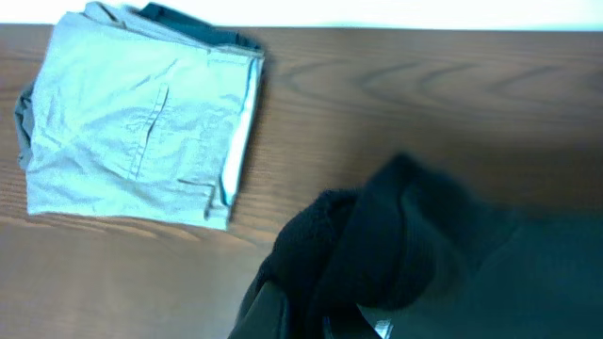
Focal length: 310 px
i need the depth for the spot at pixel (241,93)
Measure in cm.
38.0 cm, roughly.
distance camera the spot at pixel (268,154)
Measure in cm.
I'd say 43.4 cm.
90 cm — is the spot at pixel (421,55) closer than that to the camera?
Yep.
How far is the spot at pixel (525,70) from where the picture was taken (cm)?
Its depth is about 43.8 cm.
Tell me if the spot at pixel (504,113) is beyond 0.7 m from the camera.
Nope.
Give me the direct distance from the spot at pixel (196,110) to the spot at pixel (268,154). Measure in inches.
About 4.4 in.
